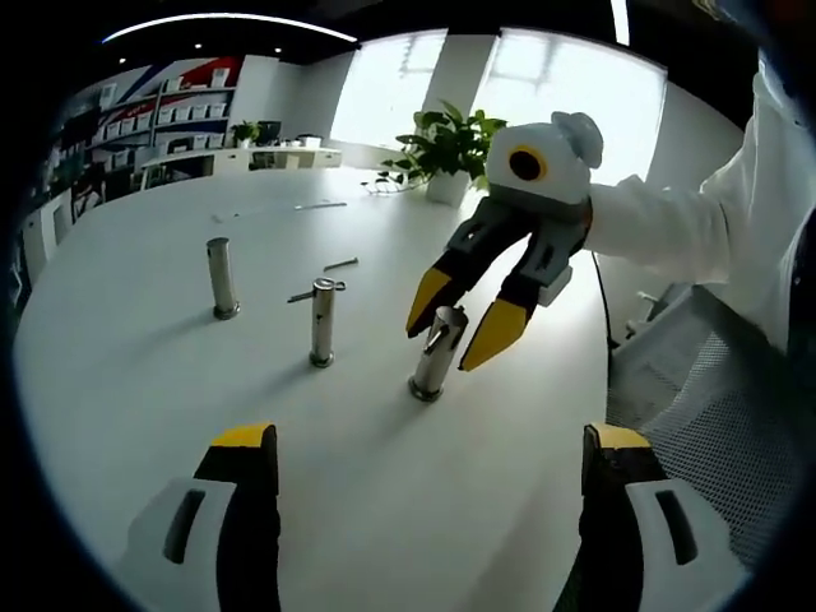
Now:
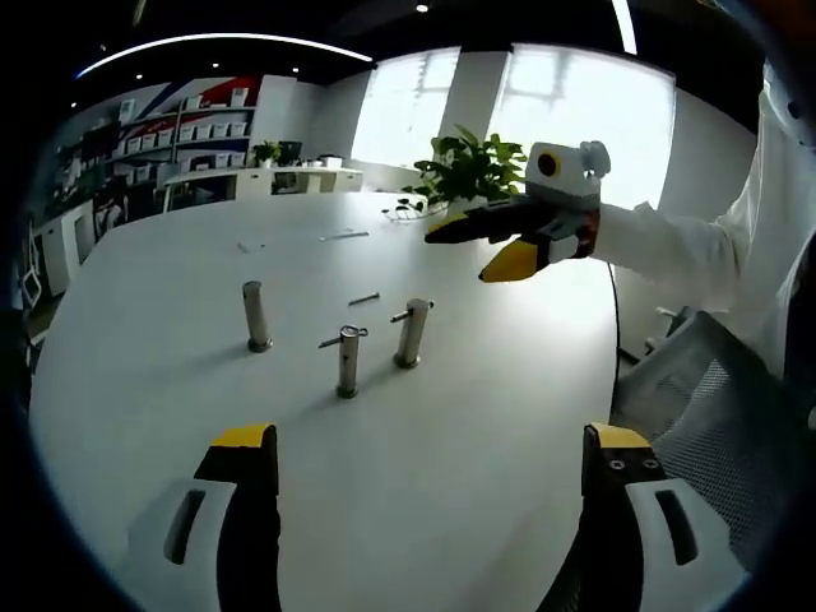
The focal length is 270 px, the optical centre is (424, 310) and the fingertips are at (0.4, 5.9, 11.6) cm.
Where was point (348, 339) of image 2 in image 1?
[322, 293]
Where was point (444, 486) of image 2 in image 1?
[435, 471]
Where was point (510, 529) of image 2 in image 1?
[512, 523]
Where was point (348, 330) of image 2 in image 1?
[322, 283]
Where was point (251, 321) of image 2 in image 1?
[217, 285]
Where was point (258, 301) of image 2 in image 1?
[224, 260]
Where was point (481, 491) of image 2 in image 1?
[476, 478]
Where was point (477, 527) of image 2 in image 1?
[475, 520]
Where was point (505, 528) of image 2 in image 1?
[506, 522]
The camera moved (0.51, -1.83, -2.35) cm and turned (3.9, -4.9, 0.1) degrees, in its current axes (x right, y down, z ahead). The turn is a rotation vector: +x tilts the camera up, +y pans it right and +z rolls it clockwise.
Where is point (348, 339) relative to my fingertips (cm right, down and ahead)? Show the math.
Same point in image 1: (322, 293)
Lens distortion: too large to triangulate
Estimated depth ≈ 17.7 cm
Right of the camera ≈ -5.1 cm
Down from the camera ≈ 2.0 cm
From the fingertips = (right, down, depth) - fingertips = (-5.1, 2.0, 17.7) - (0.4, 5.9, 11.6) = (-5.5, -3.9, 6.1) cm
Is that point where the fingertips would close? no
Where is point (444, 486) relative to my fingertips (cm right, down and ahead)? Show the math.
Same point in image 1: (435, 471)
Lens distortion: too large to triangulate
Estimated depth ≈ 15.5 cm
Right of the camera ≈ 1.4 cm
Down from the camera ≈ 11.9 cm
From the fingertips = (right, down, depth) - fingertips = (1.4, 11.9, 15.5) - (0.4, 5.9, 11.6) = (1.0, 6.0, 3.9) cm
Is that point where the fingertips would close? no
